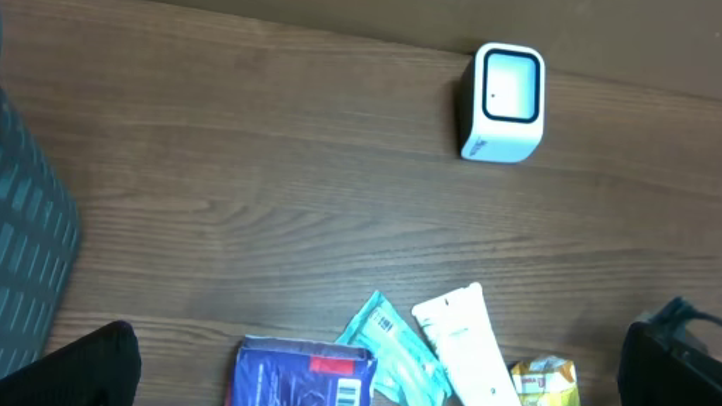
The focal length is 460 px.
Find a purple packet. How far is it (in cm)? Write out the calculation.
Position in the image: (302, 381)
Opposite edges: (231, 386), (370, 395)
Apparent span = √((370 − 231)² + (395 − 386)²) = 139 px
Real span ≈ 11.6 cm
Depth = focal length × real span ÷ apparent span = 460 × 11.6 ÷ 139 = 38.4 cm
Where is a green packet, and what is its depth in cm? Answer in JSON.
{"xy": [412, 382], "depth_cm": 43.3}
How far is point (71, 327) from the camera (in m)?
0.419
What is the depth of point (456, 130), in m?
0.589
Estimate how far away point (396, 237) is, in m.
0.517
